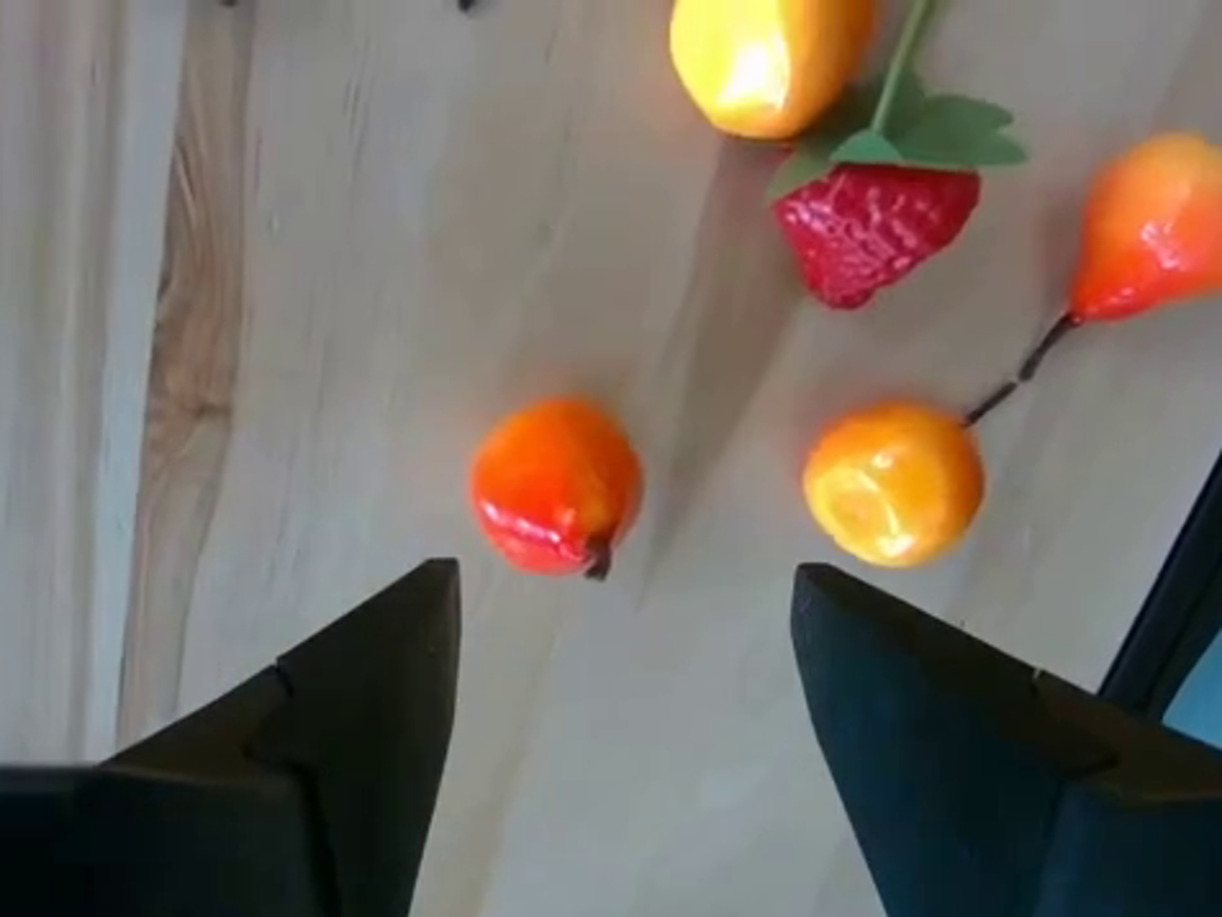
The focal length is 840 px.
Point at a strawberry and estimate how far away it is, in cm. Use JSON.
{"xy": [874, 219], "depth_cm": 13.4}
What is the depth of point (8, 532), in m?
0.158
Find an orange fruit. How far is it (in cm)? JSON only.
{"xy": [558, 484], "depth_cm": 14.3}
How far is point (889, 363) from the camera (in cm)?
16.9
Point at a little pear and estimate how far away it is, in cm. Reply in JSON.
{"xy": [1179, 219], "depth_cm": 14.2}
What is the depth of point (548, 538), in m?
0.143
